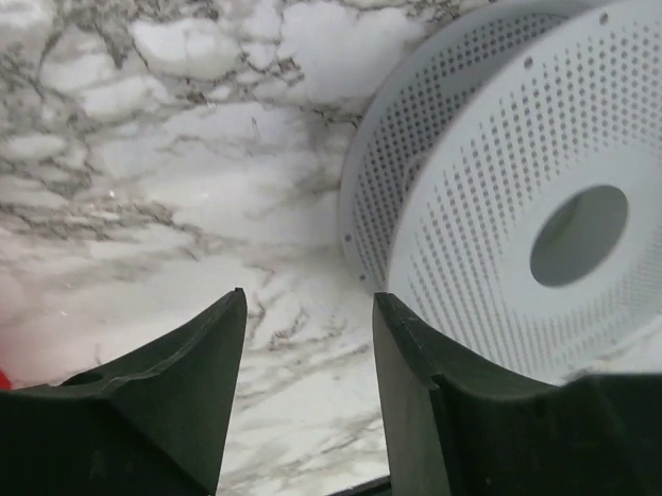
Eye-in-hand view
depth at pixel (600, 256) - 8.1 inches
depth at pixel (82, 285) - 8.1 inches
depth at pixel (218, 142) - 7.5 inches
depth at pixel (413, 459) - 3.2 inches
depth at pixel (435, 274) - 6.9 inches
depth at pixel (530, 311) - 8.2 inches
